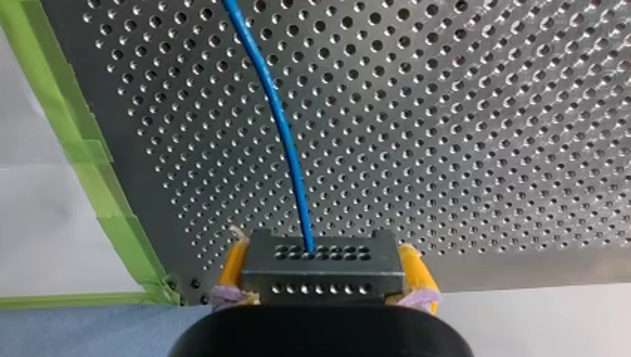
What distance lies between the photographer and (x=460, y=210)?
43.4 cm

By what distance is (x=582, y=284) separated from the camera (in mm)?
491

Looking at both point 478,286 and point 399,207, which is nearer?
point 399,207

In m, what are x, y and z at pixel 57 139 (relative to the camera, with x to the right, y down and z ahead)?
(-0.237, -0.047, 0.410)

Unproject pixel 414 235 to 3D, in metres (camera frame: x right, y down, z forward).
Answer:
(0.099, 0.046, 0.458)

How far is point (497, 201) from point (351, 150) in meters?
0.148

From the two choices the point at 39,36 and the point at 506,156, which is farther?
the point at 506,156

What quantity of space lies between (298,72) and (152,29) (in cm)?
11.3

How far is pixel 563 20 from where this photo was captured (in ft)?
1.040

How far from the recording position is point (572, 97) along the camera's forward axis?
1.158 feet

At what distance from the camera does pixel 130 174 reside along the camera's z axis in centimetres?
42.9

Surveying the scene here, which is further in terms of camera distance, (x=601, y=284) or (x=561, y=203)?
(x=601, y=284)

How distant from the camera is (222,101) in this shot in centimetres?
37.7

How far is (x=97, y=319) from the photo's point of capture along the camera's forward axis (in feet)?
2.073

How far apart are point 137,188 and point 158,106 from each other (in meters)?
0.100

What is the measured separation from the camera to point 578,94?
1.152 ft

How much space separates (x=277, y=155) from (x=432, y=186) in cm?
14.8

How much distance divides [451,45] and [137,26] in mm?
234

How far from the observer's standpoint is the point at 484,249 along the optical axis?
0.468 m

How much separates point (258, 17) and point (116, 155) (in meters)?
0.192

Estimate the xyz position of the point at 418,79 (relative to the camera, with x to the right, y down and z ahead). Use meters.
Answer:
(0.080, -0.088, 0.354)

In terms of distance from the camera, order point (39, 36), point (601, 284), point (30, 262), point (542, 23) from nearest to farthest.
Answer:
point (542, 23) < point (39, 36) < point (601, 284) < point (30, 262)

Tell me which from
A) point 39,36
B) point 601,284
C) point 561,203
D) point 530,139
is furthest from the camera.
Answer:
point 601,284
